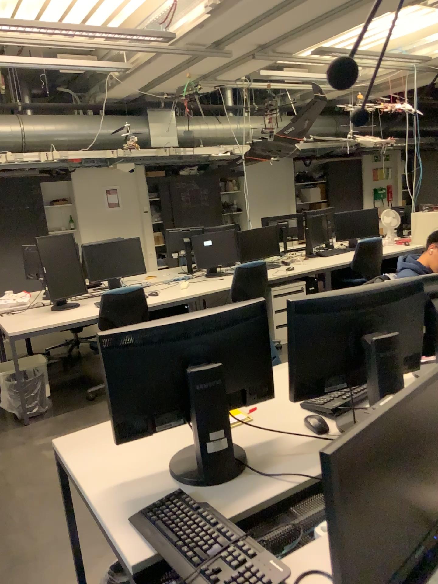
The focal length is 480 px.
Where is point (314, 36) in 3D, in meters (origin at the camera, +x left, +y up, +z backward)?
(-0.83, 2.12, -4.13)

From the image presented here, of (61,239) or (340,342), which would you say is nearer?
(340,342)

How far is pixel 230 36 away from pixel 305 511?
3.65 m

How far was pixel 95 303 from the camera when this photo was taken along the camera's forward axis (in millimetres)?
4094

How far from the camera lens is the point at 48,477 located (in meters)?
2.86

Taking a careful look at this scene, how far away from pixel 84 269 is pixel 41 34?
1925mm

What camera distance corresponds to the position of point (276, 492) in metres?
1.36

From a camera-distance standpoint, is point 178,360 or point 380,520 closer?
point 380,520

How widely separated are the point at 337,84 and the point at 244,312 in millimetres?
878

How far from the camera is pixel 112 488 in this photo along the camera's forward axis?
1437 millimetres

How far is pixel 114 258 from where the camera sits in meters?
4.55

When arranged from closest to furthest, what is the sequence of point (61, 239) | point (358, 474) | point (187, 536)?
1. point (358, 474)
2. point (187, 536)
3. point (61, 239)

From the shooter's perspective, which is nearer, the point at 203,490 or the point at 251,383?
the point at 203,490

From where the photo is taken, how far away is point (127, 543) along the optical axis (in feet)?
4.04

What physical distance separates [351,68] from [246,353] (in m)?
1.01

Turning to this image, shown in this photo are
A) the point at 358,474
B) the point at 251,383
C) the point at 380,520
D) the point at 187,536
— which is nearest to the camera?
the point at 358,474

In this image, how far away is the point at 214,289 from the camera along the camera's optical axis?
4.64 metres

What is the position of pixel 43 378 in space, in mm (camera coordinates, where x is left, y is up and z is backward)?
(1377, -734, -3822)

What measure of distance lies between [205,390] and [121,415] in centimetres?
27

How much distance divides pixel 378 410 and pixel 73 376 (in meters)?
3.74

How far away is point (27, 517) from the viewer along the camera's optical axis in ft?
8.23

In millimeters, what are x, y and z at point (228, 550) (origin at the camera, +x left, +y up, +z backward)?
(-23, -608, -1115)

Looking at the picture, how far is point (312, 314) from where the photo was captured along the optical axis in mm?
1553
